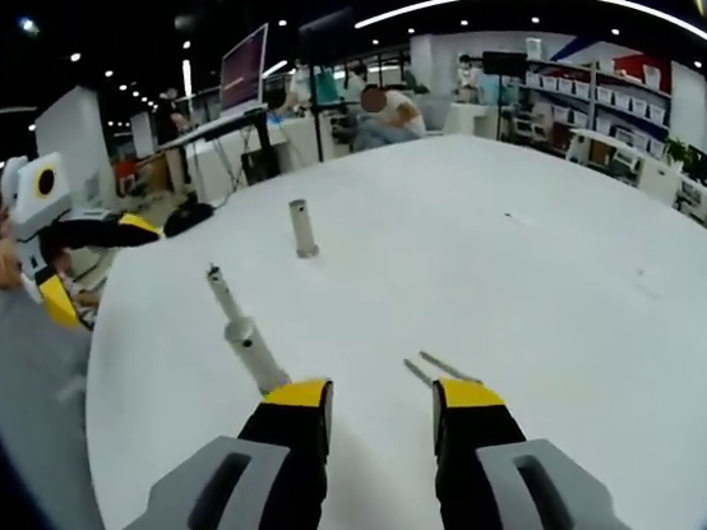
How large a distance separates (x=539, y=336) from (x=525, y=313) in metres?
0.028

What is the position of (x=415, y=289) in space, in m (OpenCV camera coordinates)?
(0.057, 0.023, 0.245)

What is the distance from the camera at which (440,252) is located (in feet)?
0.946

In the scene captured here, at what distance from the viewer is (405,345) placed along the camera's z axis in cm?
19.5

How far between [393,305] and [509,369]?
0.111 m

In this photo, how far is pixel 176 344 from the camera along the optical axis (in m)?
0.214

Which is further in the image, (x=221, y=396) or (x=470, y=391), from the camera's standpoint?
(x=221, y=396)

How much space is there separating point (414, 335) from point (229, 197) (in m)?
0.512

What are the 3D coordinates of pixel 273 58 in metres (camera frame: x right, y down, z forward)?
(-1.667, -4.044, 4.012)

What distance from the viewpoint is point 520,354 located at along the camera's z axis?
0.168m

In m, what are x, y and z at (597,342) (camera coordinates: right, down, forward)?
(0.207, 0.068, 0.153)

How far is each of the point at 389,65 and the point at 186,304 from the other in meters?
6.529

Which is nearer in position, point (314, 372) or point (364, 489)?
point (364, 489)

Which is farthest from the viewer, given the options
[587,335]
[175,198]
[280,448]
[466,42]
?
[466,42]

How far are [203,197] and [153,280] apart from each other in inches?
69.55

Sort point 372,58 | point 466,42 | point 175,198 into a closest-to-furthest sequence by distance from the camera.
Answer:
point 175,198 → point 466,42 → point 372,58

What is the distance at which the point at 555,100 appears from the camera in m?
3.052

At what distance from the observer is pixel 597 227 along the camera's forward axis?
294 mm

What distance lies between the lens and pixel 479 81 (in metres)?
3.173

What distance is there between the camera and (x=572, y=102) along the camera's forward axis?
2801 millimetres

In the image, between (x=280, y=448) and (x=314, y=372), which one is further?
(x=314, y=372)

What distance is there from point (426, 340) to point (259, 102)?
66.0 cm

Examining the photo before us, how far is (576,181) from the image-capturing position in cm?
46.4
